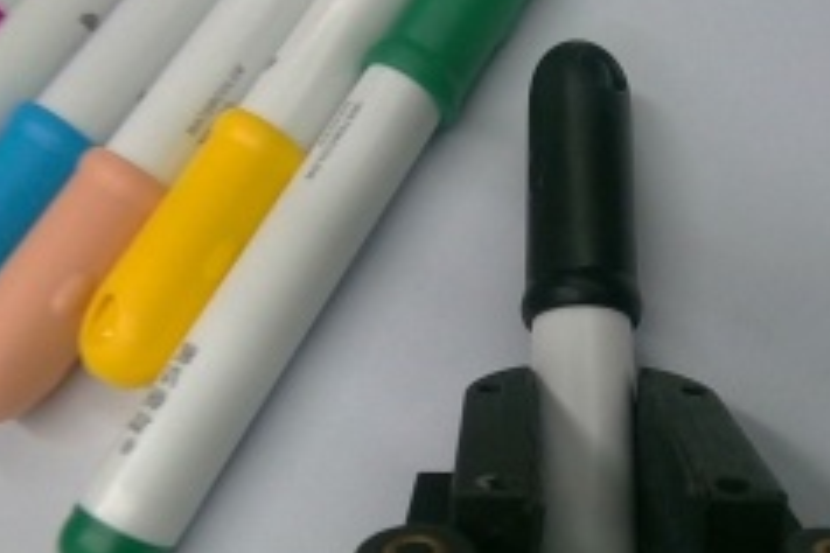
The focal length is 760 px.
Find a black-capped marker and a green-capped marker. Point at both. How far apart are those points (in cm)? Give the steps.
Black-capped marker: at (579, 180), depth: about 9.6 cm
Green-capped marker: at (292, 271), depth: about 11.8 cm
Difference across the image: about 4.3 cm
Depth difference = 11.8 - 9.6 = 2.2 cm
Total distance = sqrt(difference across the image^2 + depth difference^2) = sqrt(4.3^2 + 2.2^2) = 4.8 cm
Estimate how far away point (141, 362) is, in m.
0.12
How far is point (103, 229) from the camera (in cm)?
12.3
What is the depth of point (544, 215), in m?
0.10
